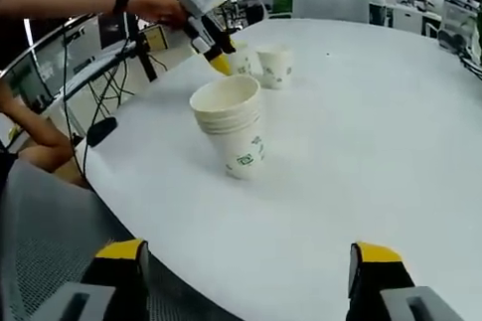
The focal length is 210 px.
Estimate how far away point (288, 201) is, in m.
0.23
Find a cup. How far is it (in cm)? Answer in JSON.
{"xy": [276, 57], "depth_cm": 36.2}
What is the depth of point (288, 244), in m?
0.19
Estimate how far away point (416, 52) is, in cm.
49.6
